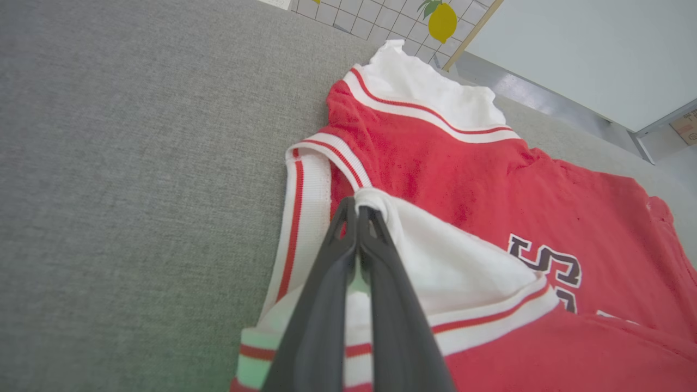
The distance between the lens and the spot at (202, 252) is 4.3 in.
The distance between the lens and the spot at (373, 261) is 3.0 in.
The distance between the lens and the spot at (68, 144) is 4.4 in.
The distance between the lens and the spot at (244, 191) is 5.0 in.
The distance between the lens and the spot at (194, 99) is 5.7 in.
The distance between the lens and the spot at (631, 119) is 45.6 in.
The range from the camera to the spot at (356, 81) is 7.1 in.
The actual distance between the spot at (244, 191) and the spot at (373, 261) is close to 3.1 in.
